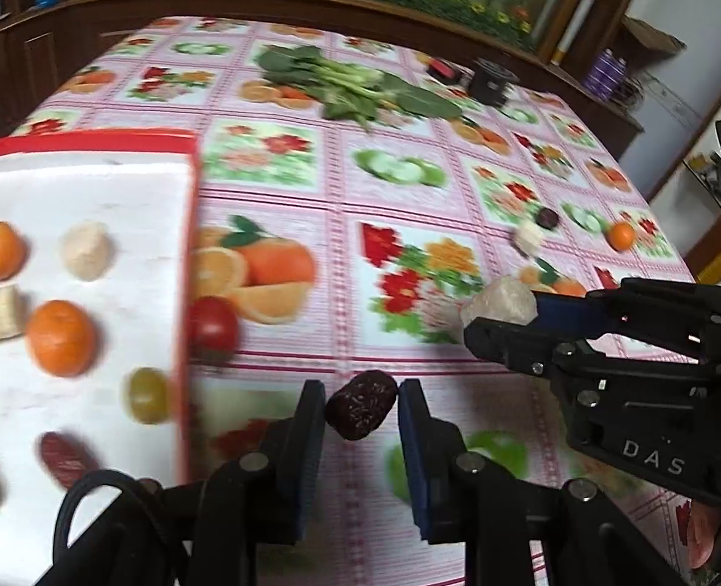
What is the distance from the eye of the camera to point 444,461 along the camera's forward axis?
0.078m

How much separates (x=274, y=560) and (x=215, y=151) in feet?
0.926

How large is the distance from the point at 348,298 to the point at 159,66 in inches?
15.11

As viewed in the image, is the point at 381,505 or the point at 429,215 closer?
the point at 381,505

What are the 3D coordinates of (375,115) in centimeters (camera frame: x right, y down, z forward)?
(1.6, -18.6, 36.1)

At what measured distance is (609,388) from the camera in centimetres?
9.8

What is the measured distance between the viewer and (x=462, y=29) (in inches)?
41.04

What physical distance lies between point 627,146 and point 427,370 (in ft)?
5.920

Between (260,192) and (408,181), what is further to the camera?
(408,181)

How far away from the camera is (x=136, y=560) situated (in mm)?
45

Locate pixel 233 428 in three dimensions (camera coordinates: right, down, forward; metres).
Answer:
(-0.059, 0.063, 0.159)

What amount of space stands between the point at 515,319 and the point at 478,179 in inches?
9.23

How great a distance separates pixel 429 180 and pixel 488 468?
0.282m

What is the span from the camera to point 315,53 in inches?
15.50

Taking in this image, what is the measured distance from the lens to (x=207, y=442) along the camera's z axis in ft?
0.495

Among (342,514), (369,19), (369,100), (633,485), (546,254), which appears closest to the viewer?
(342,514)

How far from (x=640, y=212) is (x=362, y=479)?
1.744 feet

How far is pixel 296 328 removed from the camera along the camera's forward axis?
0.655 ft

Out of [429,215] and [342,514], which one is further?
[429,215]

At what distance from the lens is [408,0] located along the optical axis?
0.985 m

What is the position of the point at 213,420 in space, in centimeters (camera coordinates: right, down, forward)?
(-6.9, 5.9, 15.8)

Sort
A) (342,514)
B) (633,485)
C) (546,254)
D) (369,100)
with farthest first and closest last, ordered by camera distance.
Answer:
(369,100) → (546,254) → (633,485) → (342,514)

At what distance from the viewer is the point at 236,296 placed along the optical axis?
0.201m
